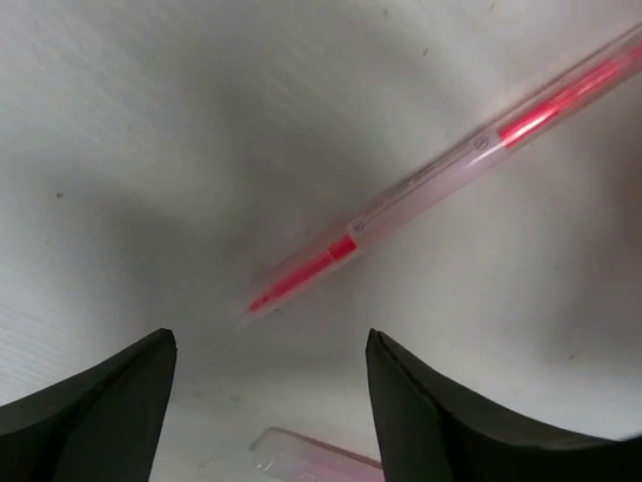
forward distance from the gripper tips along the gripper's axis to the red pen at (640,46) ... 39 millimetres
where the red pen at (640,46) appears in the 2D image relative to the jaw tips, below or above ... Above
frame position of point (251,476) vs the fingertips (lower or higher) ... Lower
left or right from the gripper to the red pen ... Right
